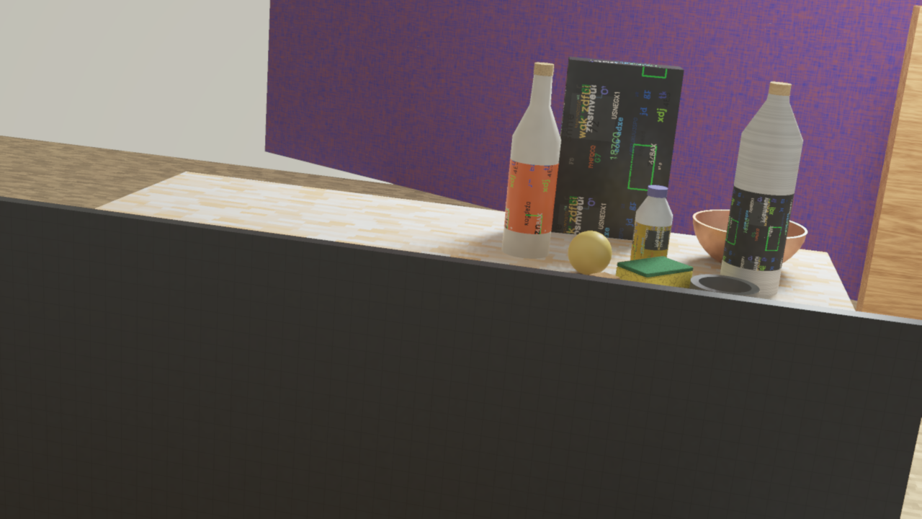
the bottle at (533,174) camera range = 1.69 meters
the box at (614,143) camera range = 1.86 meters
the spot at pixel (906,166) camera range = 3.92 meters
the spot at pixel (802,218) camera range = 5.04 meters
